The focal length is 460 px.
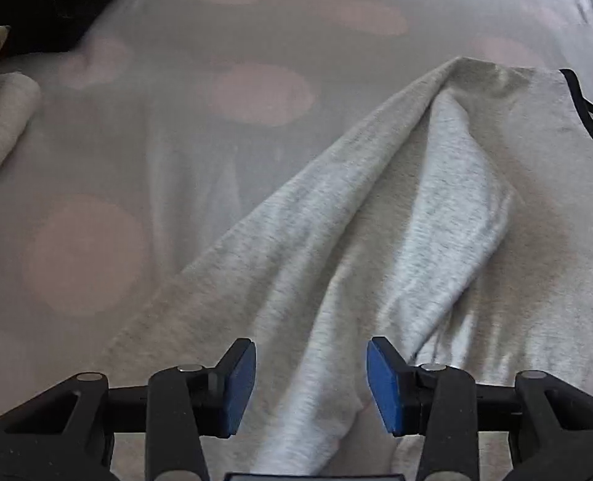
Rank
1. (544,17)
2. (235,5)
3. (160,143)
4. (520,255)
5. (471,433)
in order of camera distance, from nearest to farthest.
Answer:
(471,433)
(520,255)
(160,143)
(235,5)
(544,17)

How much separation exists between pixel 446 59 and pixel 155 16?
0.925 feet

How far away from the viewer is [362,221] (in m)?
0.266

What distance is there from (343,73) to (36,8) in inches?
10.81

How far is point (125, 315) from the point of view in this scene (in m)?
0.221

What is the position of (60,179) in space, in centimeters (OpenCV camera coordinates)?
(-15.3, -3.9, 26.8)

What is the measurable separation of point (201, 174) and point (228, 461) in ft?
0.554

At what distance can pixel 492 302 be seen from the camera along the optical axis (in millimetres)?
239

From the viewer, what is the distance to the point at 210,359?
0.210m

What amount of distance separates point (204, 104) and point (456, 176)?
0.595 feet

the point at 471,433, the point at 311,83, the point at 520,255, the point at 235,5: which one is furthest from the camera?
the point at 235,5

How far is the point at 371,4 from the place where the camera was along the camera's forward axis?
0.438 m

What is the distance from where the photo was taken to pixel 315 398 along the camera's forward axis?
0.204 metres

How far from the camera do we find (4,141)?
10.43 inches

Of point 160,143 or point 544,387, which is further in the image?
point 160,143

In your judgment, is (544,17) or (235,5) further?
(544,17)

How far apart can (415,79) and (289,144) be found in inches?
5.47

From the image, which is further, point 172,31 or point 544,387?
point 172,31

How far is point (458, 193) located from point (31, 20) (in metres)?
0.375

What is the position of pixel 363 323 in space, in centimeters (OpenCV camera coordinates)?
(3.4, 4.2, 22.8)

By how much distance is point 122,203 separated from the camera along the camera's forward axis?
0.260 metres

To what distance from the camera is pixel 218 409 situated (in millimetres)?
95

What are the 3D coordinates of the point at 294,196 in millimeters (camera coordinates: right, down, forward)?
(-1, -26, 270)
